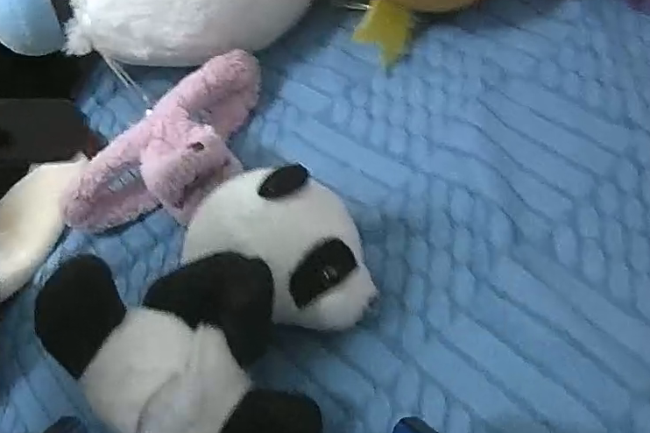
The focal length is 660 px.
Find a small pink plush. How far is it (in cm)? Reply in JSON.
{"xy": [173, 158], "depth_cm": 25.0}
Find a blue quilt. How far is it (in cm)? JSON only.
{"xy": [586, 252], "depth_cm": 18.8}
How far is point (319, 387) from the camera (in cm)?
20.9
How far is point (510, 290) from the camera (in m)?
0.20
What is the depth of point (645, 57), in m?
0.21
